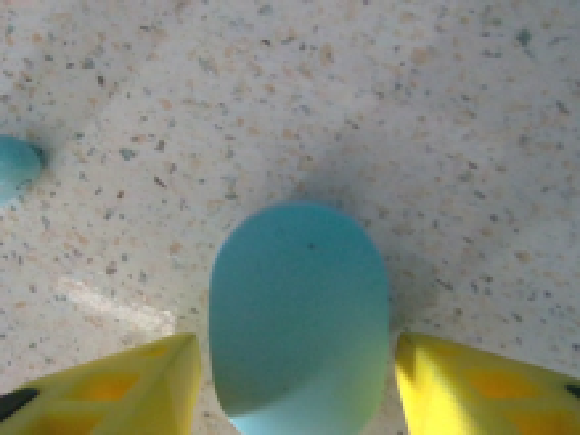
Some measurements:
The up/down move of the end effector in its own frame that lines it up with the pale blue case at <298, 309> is 0.8 inches up.
